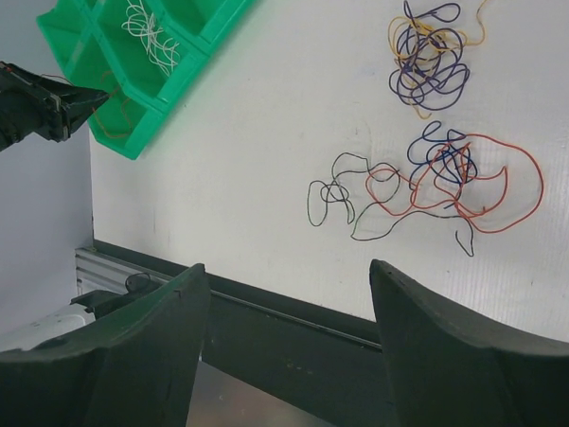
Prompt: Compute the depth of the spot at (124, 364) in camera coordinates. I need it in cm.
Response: Roughly 7.5 centimeters.

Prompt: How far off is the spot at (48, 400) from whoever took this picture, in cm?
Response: 5.4 centimeters.

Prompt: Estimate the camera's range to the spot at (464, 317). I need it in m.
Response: I'd estimate 0.086 meters.

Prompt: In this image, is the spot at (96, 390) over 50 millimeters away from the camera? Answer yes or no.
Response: Yes

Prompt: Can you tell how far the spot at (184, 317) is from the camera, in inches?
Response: The spot at (184, 317) sits about 4.5 inches away.

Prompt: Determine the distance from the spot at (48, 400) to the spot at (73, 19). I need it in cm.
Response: They're about 85.7 centimeters apart.

